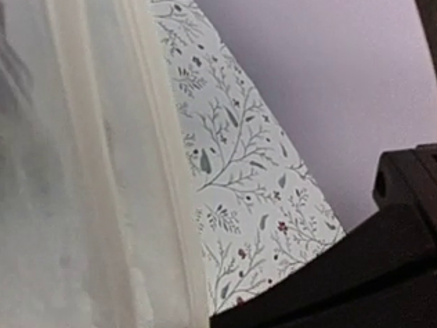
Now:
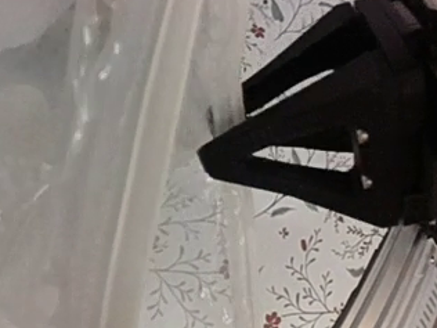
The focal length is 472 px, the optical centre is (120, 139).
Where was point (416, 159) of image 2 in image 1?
moved
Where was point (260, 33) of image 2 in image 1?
[185, 181]
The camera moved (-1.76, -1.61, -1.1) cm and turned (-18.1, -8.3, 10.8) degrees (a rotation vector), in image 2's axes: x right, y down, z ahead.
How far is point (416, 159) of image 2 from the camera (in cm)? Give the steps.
Match in image 1: it moved, so can't triangulate
Depth ~ 14.1 cm
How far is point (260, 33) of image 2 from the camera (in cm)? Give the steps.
Match in image 1: (185, 181)
Lens distortion: too large to triangulate
Depth ~ 47.6 cm
